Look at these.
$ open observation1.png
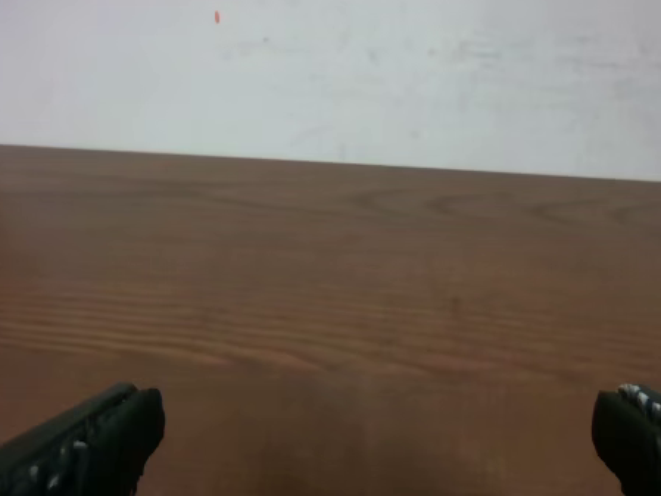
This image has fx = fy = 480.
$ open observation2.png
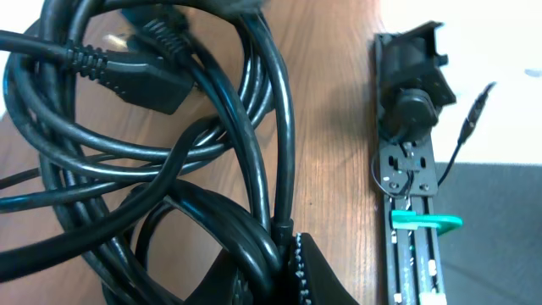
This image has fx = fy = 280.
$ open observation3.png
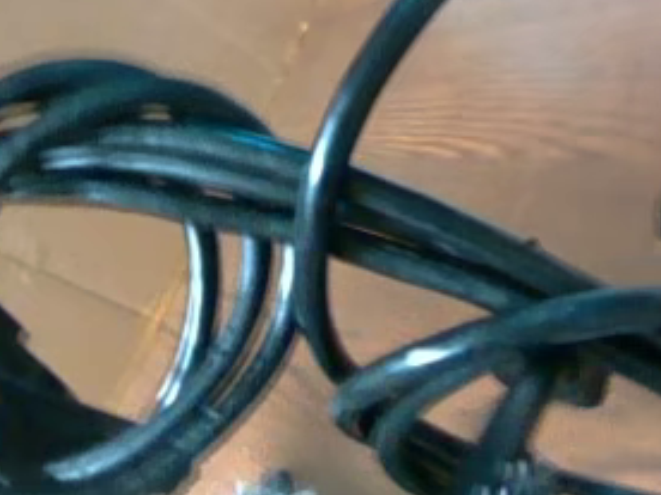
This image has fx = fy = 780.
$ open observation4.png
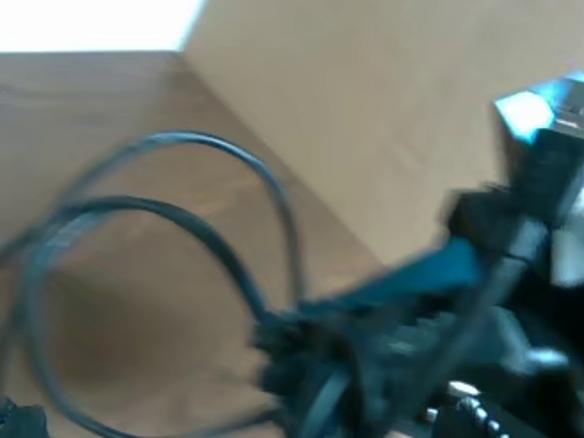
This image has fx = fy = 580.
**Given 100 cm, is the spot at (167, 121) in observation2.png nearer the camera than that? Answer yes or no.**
yes

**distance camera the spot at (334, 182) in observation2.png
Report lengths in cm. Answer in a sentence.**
That's 39.8 cm.

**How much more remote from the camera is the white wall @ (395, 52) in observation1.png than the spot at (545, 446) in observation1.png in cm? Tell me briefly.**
Looks like 26.9 cm.

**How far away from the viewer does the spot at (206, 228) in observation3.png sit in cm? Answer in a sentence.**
I'd say 12.1 cm.

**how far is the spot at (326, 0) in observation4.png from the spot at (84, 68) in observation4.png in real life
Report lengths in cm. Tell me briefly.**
About 38.4 cm apart.

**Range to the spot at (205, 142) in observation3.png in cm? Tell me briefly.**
Somewhere near 11.4 cm.

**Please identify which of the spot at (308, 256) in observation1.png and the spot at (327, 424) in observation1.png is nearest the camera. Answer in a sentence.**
The spot at (327, 424) in observation1.png is the nearer one.

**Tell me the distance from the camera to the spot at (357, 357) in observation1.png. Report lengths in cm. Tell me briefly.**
Roughly 33.5 cm.

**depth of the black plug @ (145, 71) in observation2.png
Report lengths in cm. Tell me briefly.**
About 10.1 cm.

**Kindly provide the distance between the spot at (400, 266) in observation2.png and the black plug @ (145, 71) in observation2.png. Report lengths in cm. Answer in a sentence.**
It's about 34.1 cm.

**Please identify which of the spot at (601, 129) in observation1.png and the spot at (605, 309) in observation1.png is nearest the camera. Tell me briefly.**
The spot at (605, 309) in observation1.png.

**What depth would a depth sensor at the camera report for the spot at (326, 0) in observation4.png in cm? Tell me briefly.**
90.2 cm or so.

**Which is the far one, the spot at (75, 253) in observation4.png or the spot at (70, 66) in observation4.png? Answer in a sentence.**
It's the spot at (70, 66) in observation4.png.

